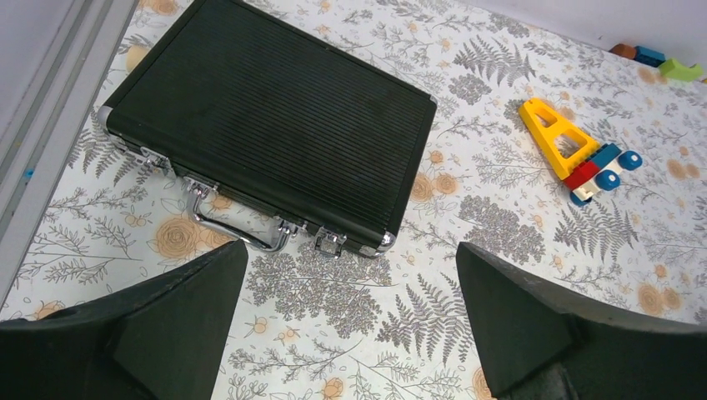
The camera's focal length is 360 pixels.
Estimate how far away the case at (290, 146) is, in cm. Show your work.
Real size: about 29.1 cm
Edges: (135, 69), (406, 204)
Size in pixels = sqrt((406 - 135)^2 + (204 - 69)^2) = 303 px
Distance from the camera = focal length * real size / size in pixels = 360 * 29.1 / 303 = 34.6 cm
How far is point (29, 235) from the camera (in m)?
0.325
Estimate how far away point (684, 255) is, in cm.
54.2
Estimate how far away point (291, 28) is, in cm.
40.6
